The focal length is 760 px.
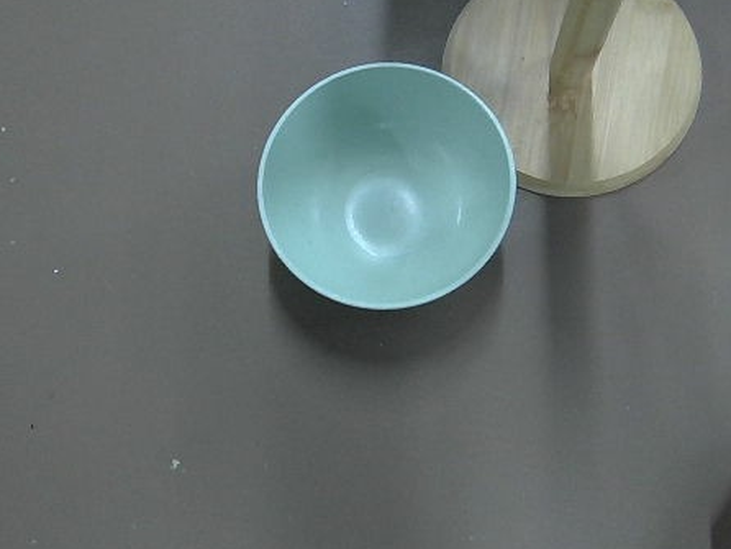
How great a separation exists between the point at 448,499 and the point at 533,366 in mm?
88

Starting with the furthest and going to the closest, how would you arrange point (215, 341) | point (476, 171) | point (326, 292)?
1. point (215, 341)
2. point (476, 171)
3. point (326, 292)

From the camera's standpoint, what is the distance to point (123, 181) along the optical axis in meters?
0.47

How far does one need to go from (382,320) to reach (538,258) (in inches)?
3.82

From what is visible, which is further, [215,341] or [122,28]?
[122,28]

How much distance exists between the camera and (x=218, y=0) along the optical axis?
1.614 ft

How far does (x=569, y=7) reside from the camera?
1.237 feet

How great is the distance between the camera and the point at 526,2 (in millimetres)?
460

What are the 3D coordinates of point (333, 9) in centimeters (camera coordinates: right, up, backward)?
(-2.0, 16.9, -48.3)

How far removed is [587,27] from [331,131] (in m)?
0.15

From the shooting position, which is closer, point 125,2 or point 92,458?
point 92,458

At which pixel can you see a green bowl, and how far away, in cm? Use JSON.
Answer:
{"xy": [382, 182], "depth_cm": 44.4}

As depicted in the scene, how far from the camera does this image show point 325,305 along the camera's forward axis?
0.44 m

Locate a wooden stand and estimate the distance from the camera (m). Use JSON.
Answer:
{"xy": [613, 68], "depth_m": 0.446}

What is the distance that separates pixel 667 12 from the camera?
1.478 ft

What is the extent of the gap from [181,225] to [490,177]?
0.19 metres

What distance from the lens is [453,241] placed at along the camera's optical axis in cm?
42.3

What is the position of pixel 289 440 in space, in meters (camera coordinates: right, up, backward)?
(-0.043, -0.094, -0.430)

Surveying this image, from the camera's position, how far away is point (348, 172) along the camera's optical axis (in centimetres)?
44.2
